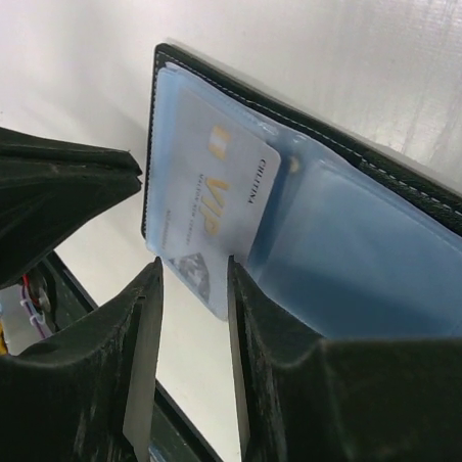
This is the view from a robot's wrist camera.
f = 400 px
**Question:** What's the sideways correction so the jaws line up with the card holder @ (364,258) in centimeters? A rough figure will do.
**Answer:** Right by 5 centimeters.

**Question:** So how far away from us is the card holder @ (364,258) in this picture in centimeters? A rough figure will do.
**Answer:** 12 centimeters.

